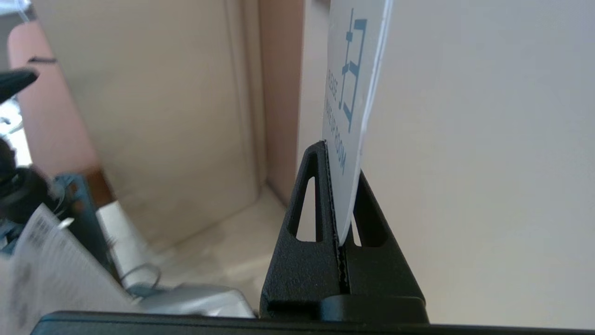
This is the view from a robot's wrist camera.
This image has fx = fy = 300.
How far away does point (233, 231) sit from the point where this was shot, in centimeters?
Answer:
107.5 centimeters
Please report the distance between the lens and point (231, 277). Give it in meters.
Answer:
0.972 meters
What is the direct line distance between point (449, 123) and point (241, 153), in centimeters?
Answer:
76.3 centimeters
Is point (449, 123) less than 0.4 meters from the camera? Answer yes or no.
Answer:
yes
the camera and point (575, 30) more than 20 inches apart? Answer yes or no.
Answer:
no
